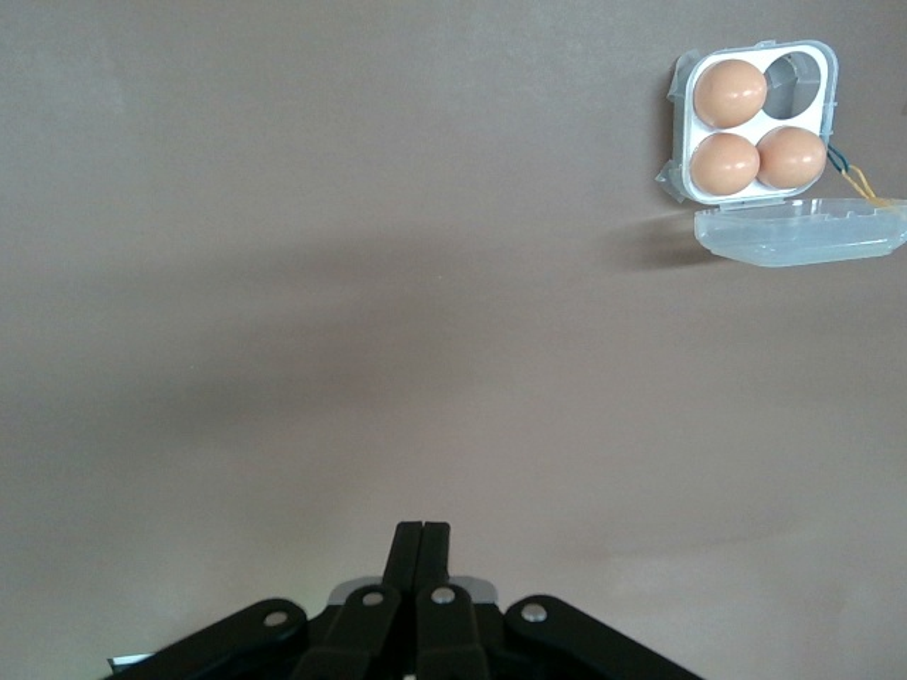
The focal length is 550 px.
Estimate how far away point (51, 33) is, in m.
0.359
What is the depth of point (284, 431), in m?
0.477
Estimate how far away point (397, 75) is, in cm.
38.0
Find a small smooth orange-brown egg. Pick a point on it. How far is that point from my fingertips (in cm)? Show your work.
Where the fingertips would meet: pixel (423, 553), depth ≈ 16.4 cm
Small smooth orange-brown egg: pixel (731, 88), depth ≈ 34.9 cm
Ahead = object depth - fingertip depth = 34.9 - 16.4 = 18.5 cm
Right of the fingertips ≈ 18.6 cm
Down from the fingertips ≈ -22.8 cm
Distance = √(ahead² + right² + down²) = √(18.5² + 18.6² + (-22.8)²) = 34.8 cm
